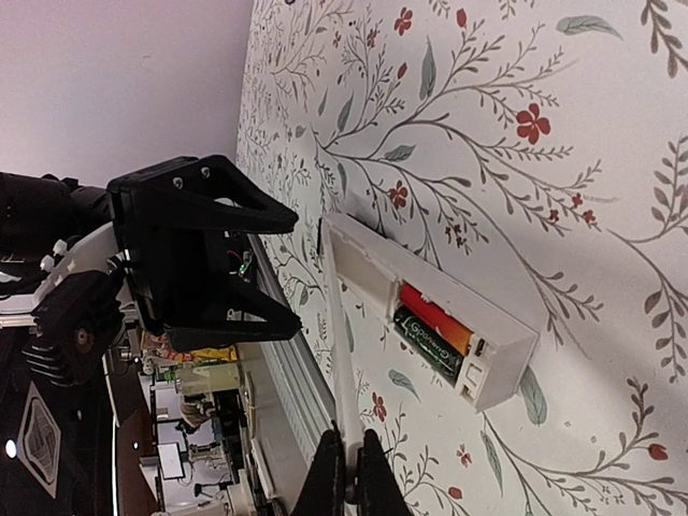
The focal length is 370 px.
Identify whichever of the spot at pixel (557, 278) and the spot at pixel (364, 123) lies farther from the camera.
a. the spot at pixel (557, 278)
b. the spot at pixel (364, 123)
Answer: b.
For the spot at pixel (614, 330) and the spot at pixel (390, 14), whose distance to the camera is larger?
a. the spot at pixel (614, 330)
b. the spot at pixel (390, 14)
Answer: b.
Taking depth into account, what's the distance between the spot at pixel (390, 14) and the spot at pixel (655, 135)?
a. 0.767 m
b. 0.160 m
c. 1.678 m
d. 0.350 m
Answer: b.
What's the range from the camera to the spot at pixel (545, 239)?
a. 0.231 m
b. 0.108 m
Answer: b.
What's the camera depth reading for the spot at pixel (313, 268)?
a. 0.314 m
b. 0.099 m
c. 0.176 m
d. 0.560 m
Answer: a.
